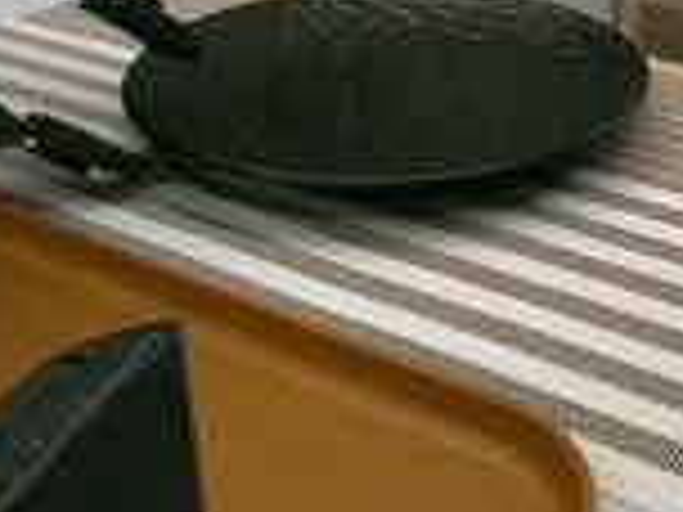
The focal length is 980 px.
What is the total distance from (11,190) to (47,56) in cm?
14.3

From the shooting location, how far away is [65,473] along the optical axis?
0.08 metres

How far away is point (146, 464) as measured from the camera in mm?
88

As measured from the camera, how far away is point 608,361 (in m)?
0.26

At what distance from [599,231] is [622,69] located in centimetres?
9.8

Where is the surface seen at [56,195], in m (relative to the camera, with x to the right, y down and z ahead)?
(-0.098, -0.021, 0.372)

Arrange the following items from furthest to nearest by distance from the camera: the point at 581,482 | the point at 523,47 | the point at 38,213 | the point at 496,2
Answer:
the point at 496,2, the point at 523,47, the point at 38,213, the point at 581,482

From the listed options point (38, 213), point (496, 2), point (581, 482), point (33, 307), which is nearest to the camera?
point (581, 482)

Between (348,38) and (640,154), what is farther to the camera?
(348,38)

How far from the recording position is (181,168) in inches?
15.10

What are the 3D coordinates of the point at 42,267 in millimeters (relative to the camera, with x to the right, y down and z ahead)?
(-89, 4, 323)

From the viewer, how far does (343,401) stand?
25.6 centimetres

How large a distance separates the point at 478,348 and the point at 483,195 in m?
0.09

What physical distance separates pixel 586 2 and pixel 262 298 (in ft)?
4.41

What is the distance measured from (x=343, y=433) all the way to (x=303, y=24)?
26.7cm

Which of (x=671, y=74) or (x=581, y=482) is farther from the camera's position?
(x=671, y=74)

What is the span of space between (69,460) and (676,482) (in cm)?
18.1

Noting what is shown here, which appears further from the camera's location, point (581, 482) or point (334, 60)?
point (334, 60)

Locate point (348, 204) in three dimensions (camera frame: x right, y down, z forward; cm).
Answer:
(0.4, -1.8, 35.2)

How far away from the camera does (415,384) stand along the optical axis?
9.76 inches

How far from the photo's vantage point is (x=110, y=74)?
47.2 cm

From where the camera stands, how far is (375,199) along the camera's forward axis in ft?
1.16

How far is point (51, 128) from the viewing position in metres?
0.35
